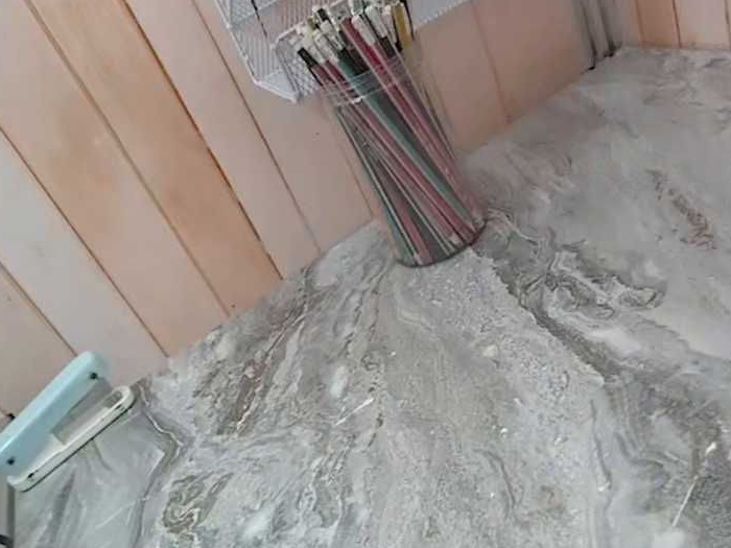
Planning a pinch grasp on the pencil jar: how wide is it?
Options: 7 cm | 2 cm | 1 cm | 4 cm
7 cm

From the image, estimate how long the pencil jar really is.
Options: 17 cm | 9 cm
17 cm

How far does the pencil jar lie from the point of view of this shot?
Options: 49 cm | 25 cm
49 cm

